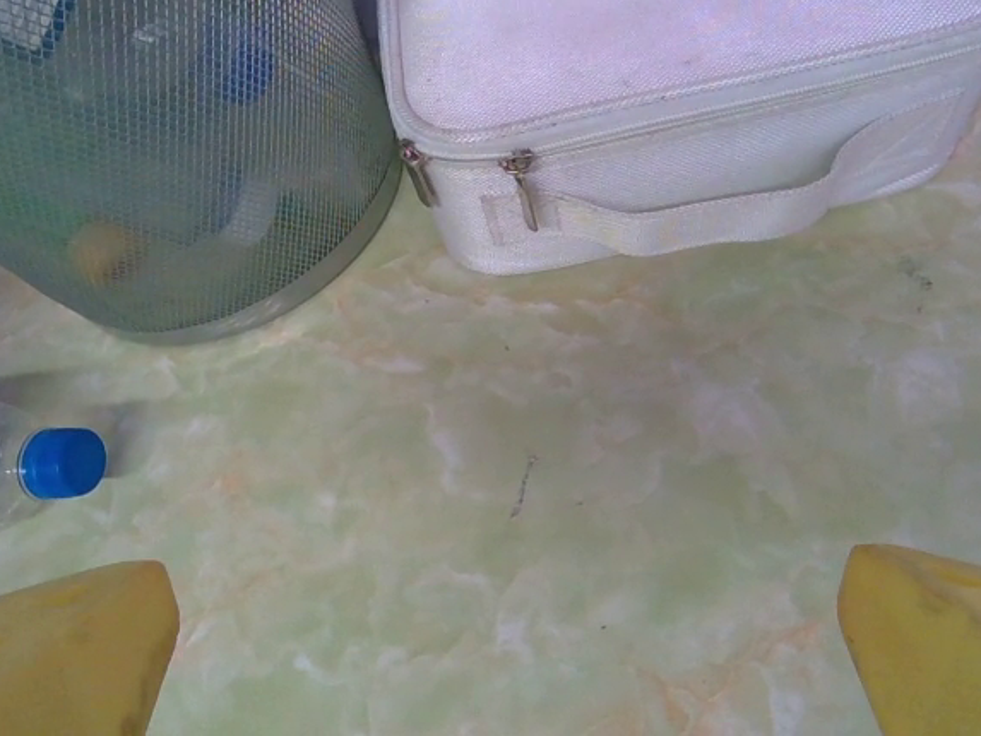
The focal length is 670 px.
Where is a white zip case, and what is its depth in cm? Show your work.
Location: (692, 67)
Endpoints: (387, 94), (980, 94)
Size in the image = 980 − 387 = 593 px
Physical size ≈ 23.6 cm
Distance from the camera = focal length × physical size ÷ size in the image = 670 × 23.6 ÷ 593 = 26.7 cm
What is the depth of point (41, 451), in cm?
28.4
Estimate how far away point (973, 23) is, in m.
0.229
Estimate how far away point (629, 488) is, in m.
0.263
